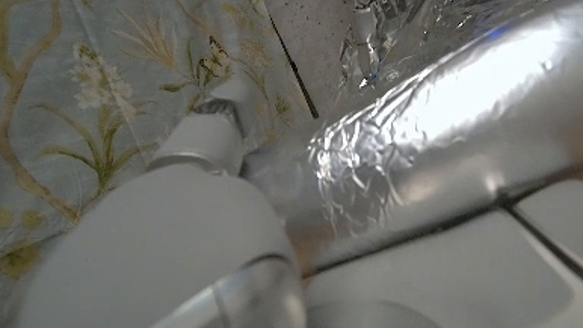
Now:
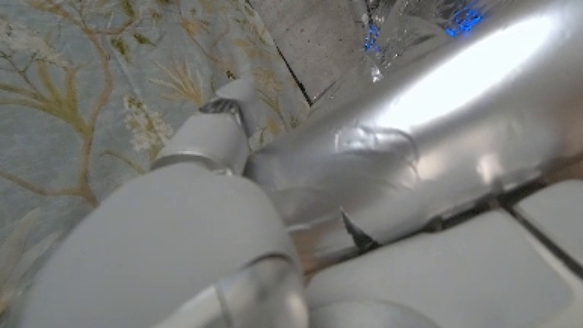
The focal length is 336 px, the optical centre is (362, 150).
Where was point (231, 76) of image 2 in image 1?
[214, 42]
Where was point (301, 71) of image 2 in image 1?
[296, 50]
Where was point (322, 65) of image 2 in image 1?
[319, 47]
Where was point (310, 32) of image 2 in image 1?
[310, 9]
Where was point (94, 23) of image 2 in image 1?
out of view
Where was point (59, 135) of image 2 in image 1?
out of view
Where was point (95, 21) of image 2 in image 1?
out of view
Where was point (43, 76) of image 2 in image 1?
out of view
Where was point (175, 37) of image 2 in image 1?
out of view
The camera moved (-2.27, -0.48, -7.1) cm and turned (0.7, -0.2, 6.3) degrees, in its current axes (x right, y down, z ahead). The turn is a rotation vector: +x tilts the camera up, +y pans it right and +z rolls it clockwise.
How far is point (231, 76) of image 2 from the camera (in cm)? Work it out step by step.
Same point in image 1: (214, 42)
Lens distortion: small, but non-square pixels can throw off triangulation
Estimated depth: about 74.2 cm
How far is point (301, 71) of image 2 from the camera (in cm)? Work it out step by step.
Same point in image 1: (296, 50)
Lens distortion: small, but non-square pixels can throw off triangulation
Estimated depth: about 102.3 cm
